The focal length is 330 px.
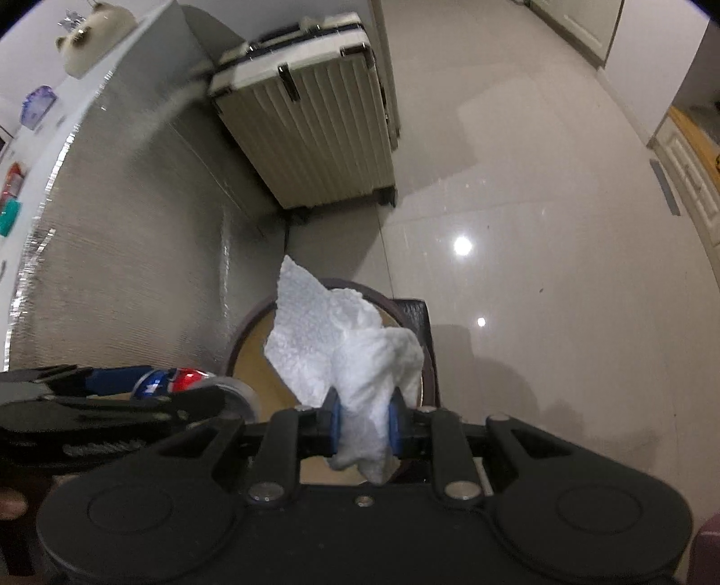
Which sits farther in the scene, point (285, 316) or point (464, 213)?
point (464, 213)

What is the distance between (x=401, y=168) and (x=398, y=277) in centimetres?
38.3

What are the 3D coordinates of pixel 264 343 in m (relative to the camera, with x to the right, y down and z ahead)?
(-0.133, 0.039, 0.419)

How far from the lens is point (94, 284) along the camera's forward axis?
269 millimetres

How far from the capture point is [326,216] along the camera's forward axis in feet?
3.291

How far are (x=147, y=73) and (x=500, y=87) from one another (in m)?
1.256

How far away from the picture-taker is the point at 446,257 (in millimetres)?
900

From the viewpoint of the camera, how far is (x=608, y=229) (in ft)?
2.733

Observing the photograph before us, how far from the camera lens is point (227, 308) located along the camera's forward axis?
56.3 centimetres

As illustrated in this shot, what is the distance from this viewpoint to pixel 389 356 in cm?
12.8

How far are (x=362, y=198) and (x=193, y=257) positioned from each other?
2.090 ft

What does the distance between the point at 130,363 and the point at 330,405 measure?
32.6cm

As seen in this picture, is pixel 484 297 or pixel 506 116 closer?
pixel 484 297

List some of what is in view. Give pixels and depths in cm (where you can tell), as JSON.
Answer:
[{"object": "crumpled white paper towel", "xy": [333, 341], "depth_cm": 14.4}, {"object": "red packet", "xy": [14, 179]}, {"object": "can", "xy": [179, 378]}]

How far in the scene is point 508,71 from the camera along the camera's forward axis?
42.51 inches

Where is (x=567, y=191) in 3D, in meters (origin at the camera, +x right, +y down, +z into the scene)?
(0.644, -0.393, 0.890)

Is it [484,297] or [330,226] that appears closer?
[484,297]

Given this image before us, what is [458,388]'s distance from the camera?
2.636ft
